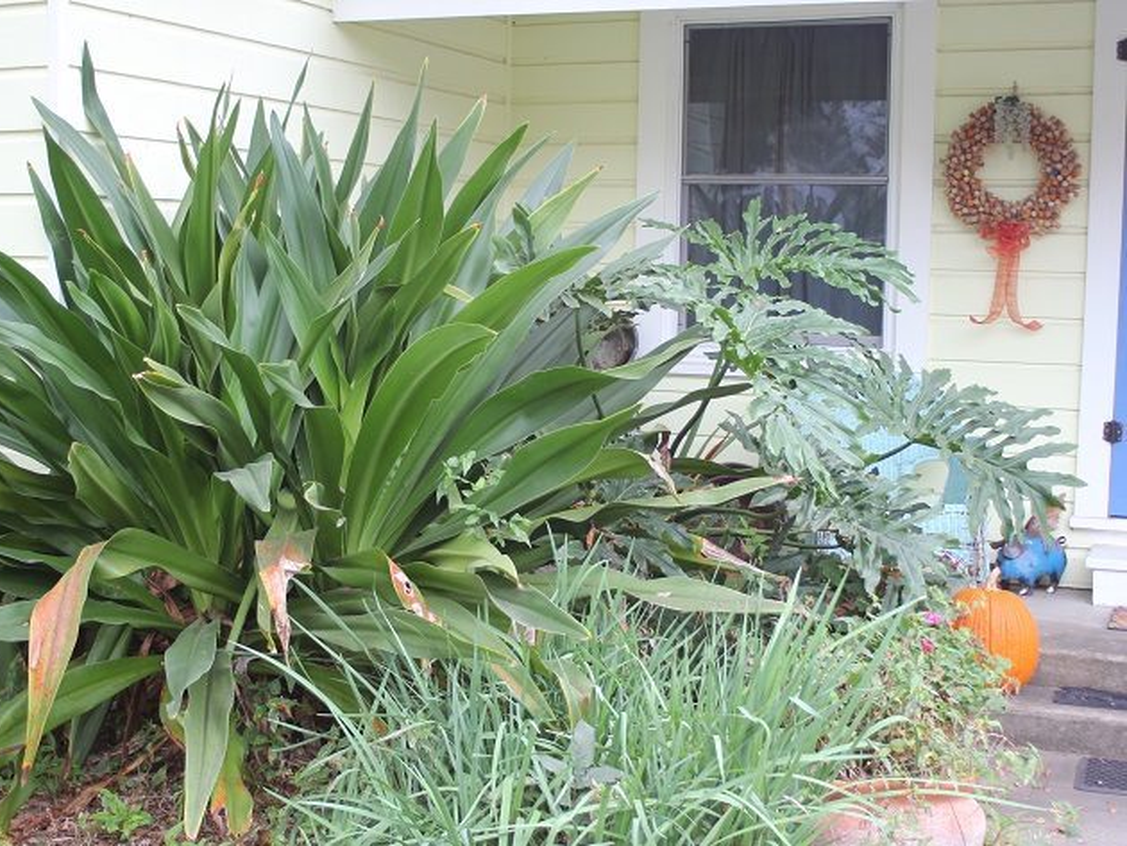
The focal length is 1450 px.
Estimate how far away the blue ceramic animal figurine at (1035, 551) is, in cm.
555.5
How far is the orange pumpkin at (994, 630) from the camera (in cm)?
465.2
